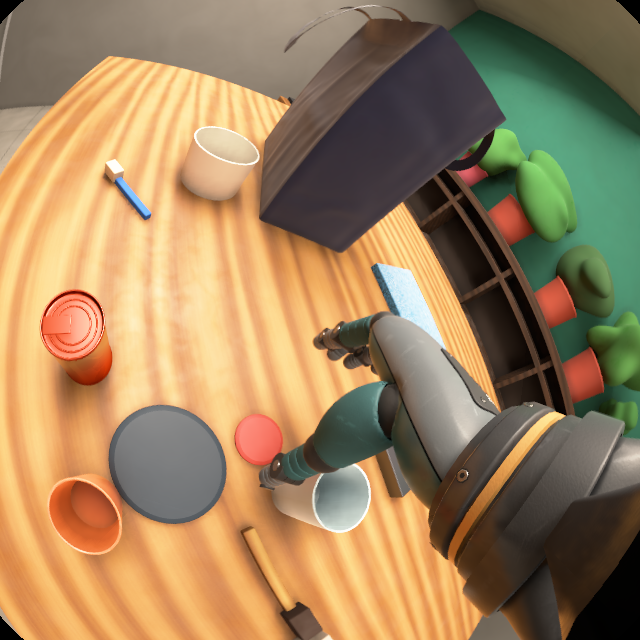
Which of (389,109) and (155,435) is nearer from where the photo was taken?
(155,435)

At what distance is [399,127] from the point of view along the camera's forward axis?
0.897 feet

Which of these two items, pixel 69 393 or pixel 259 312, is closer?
pixel 69 393

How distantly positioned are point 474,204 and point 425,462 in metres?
1.53

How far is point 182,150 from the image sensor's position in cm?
36.4

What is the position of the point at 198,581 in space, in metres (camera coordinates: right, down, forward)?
(-0.114, 0.244, 0.138)

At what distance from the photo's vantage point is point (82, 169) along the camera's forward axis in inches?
8.80

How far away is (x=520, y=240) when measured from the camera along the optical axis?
1.24m

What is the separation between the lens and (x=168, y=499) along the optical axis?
16.4 centimetres

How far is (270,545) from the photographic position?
199 millimetres

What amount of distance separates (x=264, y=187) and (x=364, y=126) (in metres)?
0.22

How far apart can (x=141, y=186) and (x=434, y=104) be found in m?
0.42

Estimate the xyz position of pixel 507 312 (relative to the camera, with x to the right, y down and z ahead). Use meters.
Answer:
(1.072, -0.043, 1.239)

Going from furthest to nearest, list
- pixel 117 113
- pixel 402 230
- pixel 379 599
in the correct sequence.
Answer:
1. pixel 402 230
2. pixel 117 113
3. pixel 379 599

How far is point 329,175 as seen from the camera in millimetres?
344

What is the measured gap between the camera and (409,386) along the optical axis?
0.289ft

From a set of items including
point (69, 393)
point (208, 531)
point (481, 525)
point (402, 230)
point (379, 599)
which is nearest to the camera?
point (481, 525)

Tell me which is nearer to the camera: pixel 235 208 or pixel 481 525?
pixel 481 525

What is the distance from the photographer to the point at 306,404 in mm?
313

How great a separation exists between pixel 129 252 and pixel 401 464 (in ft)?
1.07

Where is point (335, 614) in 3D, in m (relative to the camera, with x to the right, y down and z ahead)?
(0.019, 0.369, 0.178)

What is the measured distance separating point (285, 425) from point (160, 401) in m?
0.14

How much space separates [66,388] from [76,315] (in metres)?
0.09
